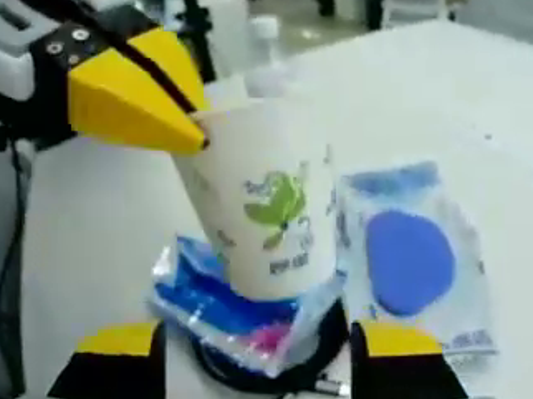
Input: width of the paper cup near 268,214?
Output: 57 millimetres.
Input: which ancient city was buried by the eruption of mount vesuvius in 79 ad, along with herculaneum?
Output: pompeii
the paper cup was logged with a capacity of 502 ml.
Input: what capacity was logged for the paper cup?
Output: the paper cup's logged capacity is 502 ml.
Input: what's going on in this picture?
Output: a white paper cup with a green leaf design sits tilted over a shiny blue packet on a white table, with another packet beside it and yellow and black gripper parts around them.
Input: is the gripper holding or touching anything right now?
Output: the yellow fingers at the bottom aren't holding anything, but another yellow gripper at the top left is at the rim of a paper cup.
